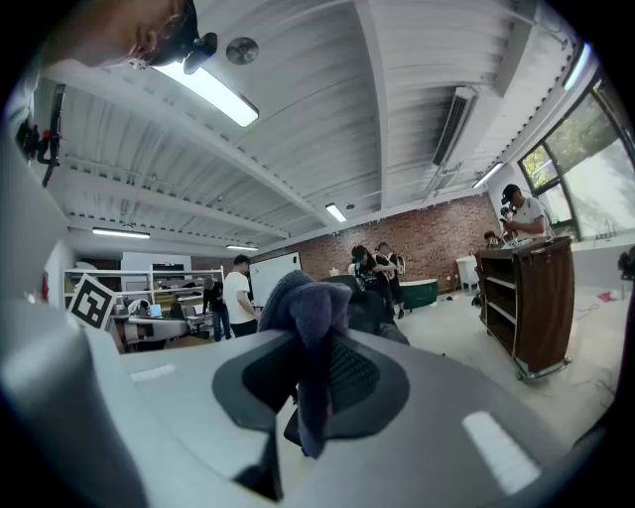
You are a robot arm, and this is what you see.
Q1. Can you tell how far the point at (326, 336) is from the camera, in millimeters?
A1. 91 millimeters

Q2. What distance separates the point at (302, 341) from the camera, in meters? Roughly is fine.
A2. 0.09 meters

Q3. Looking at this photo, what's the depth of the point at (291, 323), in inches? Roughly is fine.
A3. 4 inches

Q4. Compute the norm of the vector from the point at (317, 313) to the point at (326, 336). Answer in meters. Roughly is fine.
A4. 0.02 meters

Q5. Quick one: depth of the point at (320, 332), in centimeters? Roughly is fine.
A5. 9 centimeters

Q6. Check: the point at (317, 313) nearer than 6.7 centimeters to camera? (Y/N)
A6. N

